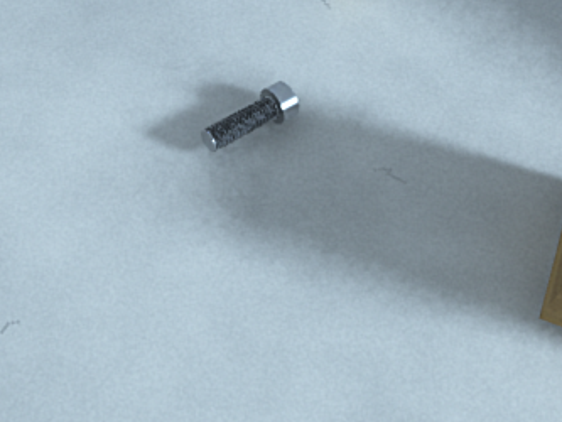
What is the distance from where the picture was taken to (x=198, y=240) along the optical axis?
0.755ft

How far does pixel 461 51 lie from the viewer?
0.268 meters

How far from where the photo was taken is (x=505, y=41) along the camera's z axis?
272 mm

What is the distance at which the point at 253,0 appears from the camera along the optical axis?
269 mm

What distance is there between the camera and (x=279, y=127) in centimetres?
24.9
